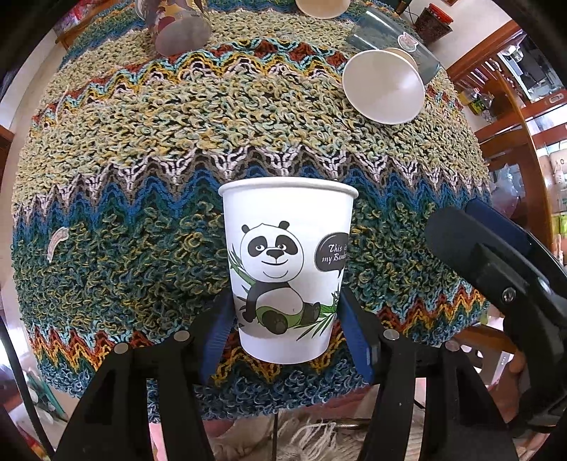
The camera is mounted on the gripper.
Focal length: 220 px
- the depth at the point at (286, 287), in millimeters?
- 89 millimeters
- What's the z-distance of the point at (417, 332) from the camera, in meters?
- 0.144 meters
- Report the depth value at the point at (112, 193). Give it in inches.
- 4.2 inches
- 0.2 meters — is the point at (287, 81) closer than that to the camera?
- yes
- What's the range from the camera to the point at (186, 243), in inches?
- 4.7 inches
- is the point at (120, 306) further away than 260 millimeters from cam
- no
